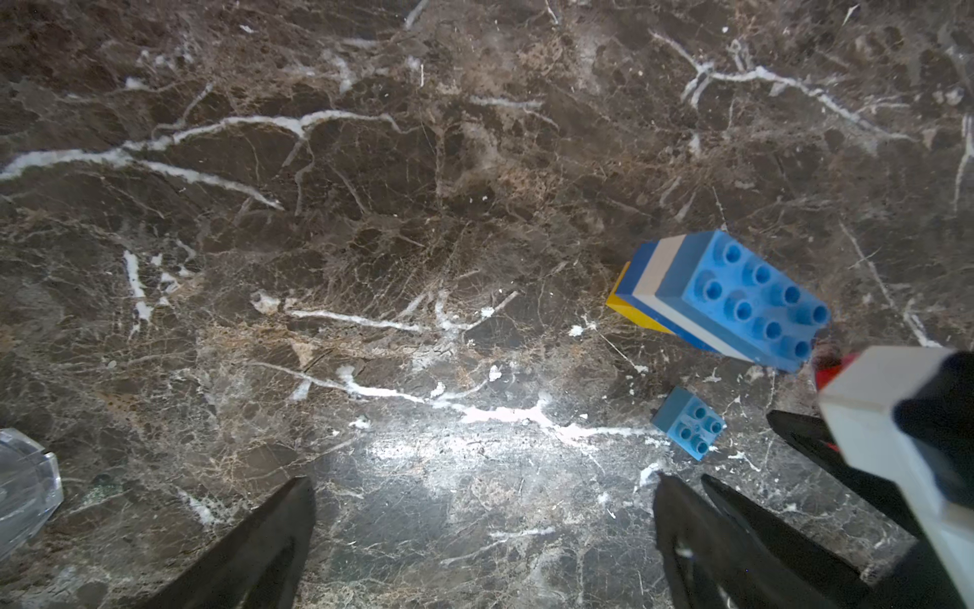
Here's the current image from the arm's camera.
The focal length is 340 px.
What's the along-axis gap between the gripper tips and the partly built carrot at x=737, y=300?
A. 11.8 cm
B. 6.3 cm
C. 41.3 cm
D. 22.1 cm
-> B
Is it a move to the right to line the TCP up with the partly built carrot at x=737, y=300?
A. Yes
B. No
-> A
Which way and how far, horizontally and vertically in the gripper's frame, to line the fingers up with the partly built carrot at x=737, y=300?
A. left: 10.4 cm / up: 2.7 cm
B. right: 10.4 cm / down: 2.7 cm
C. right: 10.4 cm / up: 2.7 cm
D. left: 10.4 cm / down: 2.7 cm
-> C
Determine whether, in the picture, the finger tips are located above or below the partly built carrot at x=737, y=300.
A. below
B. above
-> A
